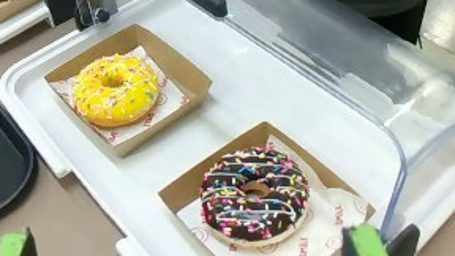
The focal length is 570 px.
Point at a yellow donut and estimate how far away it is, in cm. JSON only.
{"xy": [119, 86], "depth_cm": 60.0}
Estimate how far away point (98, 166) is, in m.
0.554
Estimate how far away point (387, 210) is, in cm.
35.3
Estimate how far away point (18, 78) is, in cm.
64.4
